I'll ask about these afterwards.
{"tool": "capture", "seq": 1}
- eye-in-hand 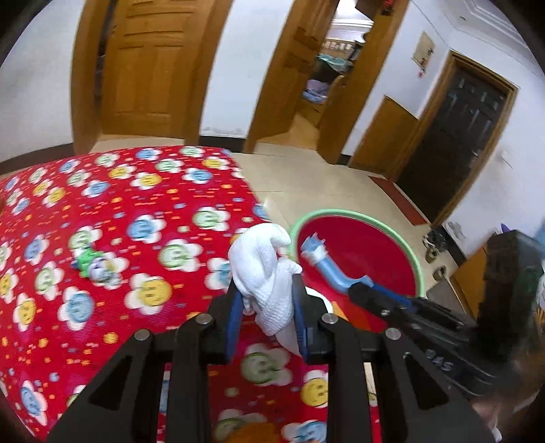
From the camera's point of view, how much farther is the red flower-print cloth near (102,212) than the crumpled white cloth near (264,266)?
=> 77 mm
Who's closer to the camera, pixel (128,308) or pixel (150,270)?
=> pixel (128,308)
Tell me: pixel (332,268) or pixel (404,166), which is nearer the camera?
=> pixel (332,268)
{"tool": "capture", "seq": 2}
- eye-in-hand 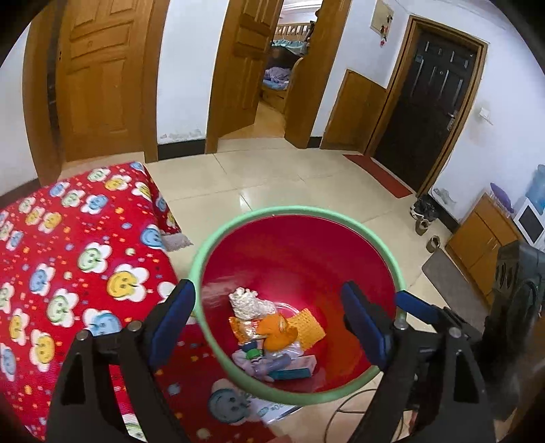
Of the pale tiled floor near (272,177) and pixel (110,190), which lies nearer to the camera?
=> pixel (110,190)
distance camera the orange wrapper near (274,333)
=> 331 mm
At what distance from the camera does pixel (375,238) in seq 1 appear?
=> 364 mm
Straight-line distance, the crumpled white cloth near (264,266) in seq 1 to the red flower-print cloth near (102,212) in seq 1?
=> 205 mm
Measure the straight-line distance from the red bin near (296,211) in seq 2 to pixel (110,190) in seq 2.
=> 257 mm
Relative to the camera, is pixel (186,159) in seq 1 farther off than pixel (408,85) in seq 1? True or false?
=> false
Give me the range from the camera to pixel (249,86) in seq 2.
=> 1695 mm
